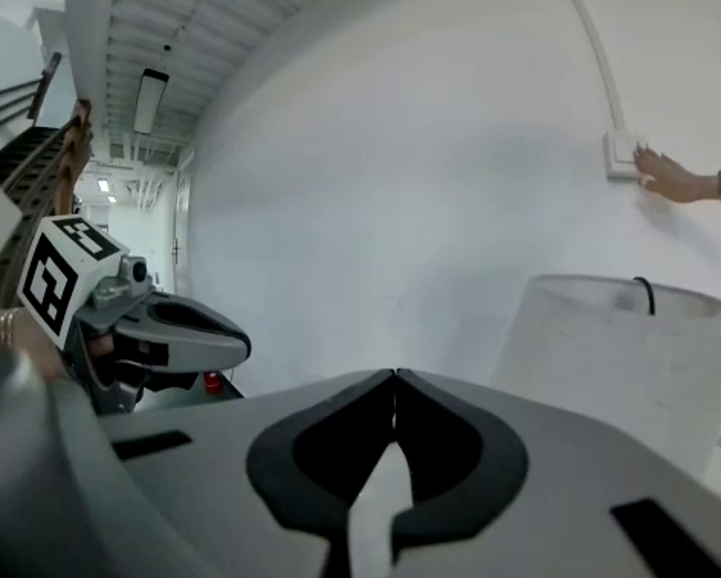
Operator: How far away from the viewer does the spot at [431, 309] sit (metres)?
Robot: 0.58 m, roughly.
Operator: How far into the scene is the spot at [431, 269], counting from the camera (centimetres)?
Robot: Estimated at 56 cm.
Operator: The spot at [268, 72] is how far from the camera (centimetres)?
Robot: About 106 cm from the camera.
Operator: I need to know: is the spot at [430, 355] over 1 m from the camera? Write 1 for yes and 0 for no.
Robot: 0
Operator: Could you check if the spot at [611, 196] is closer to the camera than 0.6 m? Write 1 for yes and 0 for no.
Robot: 1
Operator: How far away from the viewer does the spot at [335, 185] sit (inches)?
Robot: Its depth is about 29 in.
